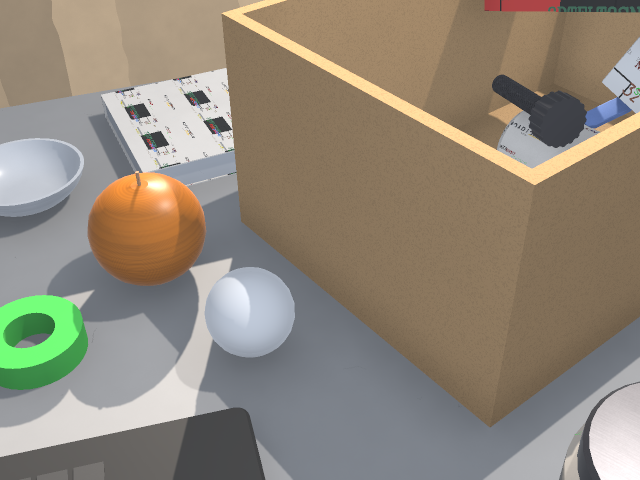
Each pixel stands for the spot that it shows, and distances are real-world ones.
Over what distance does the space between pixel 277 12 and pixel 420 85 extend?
0.572ft

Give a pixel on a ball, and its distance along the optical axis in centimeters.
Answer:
(249, 312), 47.0 centimeters

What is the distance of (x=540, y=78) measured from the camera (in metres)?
0.773

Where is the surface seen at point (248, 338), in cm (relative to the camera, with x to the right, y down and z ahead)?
(-4.3, 5.9, 47.3)

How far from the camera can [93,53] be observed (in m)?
0.953

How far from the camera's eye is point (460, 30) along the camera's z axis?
26.06 inches

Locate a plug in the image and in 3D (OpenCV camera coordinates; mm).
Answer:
(606, 113), at (224, -99, 617)

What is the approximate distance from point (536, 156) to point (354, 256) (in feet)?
0.607

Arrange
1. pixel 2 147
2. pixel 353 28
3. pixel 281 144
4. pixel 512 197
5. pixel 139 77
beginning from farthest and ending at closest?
1. pixel 139 77
2. pixel 2 147
3. pixel 353 28
4. pixel 281 144
5. pixel 512 197

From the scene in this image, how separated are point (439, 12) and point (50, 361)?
15.62 inches

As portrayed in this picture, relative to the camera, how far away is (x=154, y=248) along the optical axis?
1.696 ft

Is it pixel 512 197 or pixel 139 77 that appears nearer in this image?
pixel 512 197

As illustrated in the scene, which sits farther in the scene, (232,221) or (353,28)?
(232,221)

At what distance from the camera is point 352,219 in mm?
489

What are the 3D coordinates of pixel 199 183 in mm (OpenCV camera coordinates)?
(-101, -48, 664)

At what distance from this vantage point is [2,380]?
48.4cm

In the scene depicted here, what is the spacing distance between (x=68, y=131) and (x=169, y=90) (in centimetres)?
10.1

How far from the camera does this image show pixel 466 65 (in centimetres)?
69.0

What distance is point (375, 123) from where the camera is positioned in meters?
0.431
